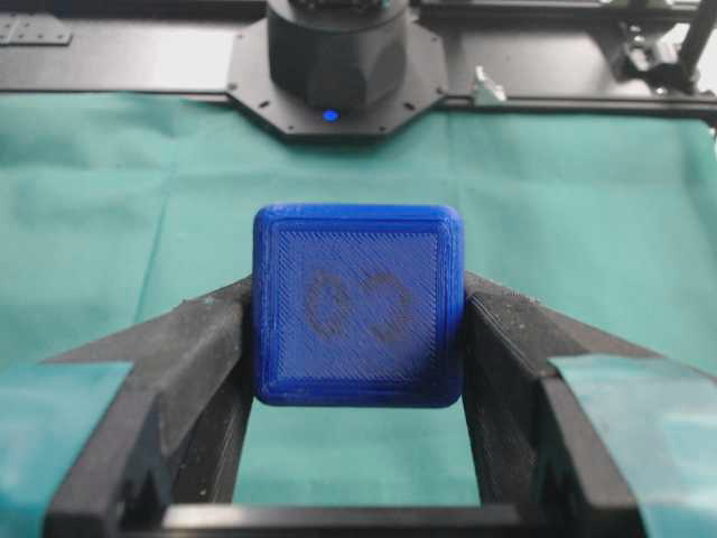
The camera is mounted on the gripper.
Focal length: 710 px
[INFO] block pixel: [356, 318]
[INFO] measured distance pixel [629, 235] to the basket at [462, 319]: no basket in view
